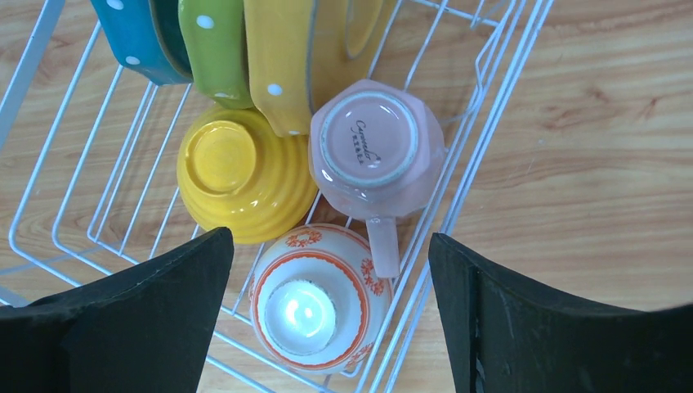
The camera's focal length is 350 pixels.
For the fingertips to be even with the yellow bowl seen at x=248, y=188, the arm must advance 0.081m.
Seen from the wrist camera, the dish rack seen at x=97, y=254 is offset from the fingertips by 0.237m to the left.
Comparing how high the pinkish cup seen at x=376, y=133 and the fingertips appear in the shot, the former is higher.
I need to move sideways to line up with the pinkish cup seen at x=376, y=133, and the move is 0.022m to the right.
